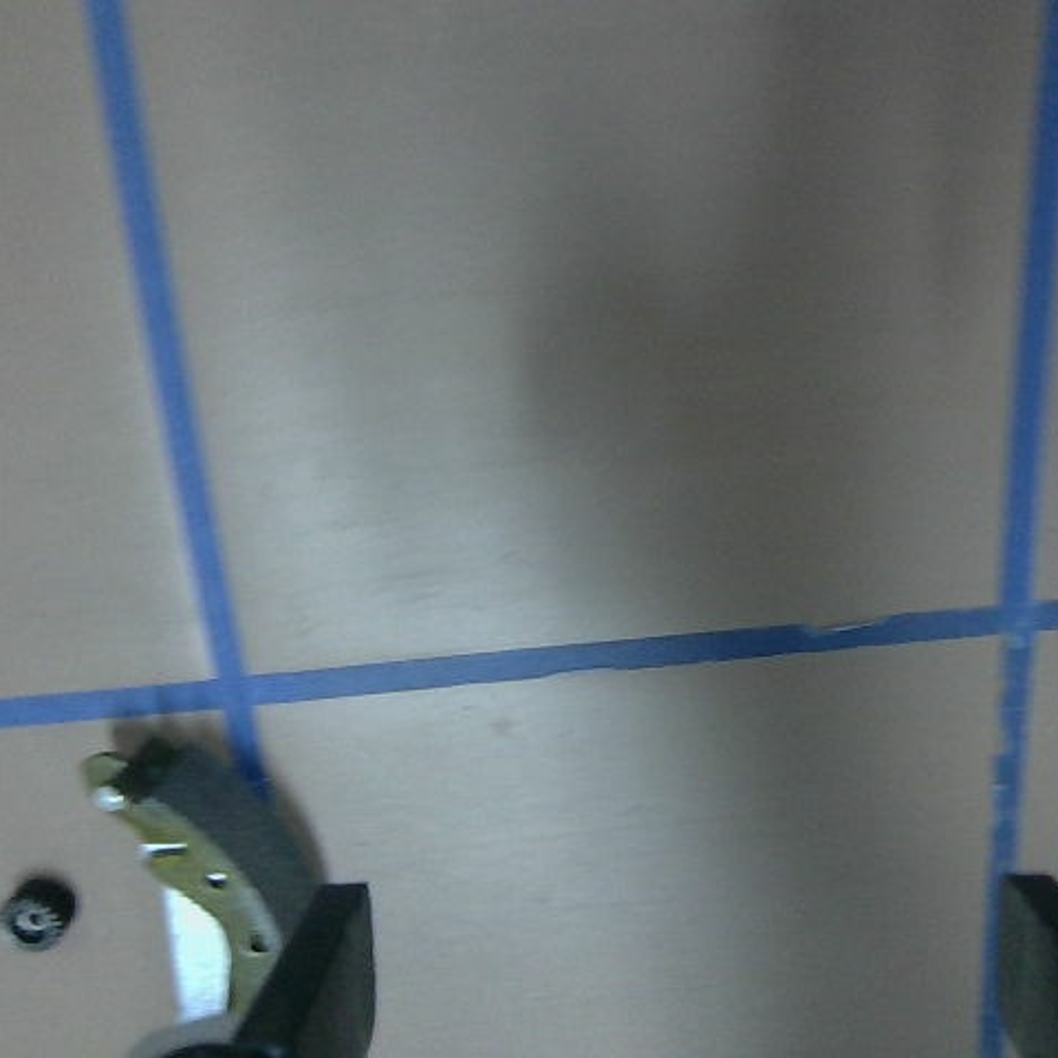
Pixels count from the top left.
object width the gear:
20 mm
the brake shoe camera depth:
291 mm
